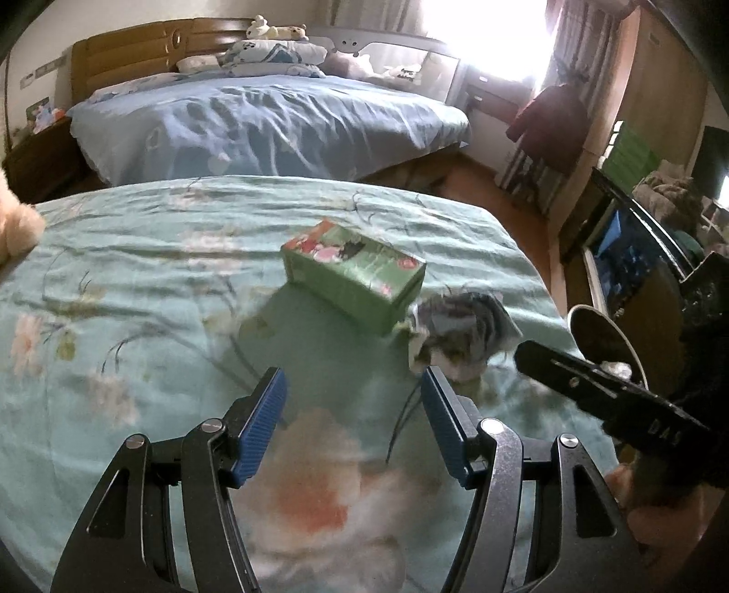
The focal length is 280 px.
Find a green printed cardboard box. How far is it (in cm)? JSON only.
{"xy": [356, 278], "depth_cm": 16.3}
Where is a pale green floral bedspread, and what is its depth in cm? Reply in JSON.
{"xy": [136, 283], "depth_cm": 17.0}
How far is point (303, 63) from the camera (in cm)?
124.6
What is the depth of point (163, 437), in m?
0.112
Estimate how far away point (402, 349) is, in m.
0.181
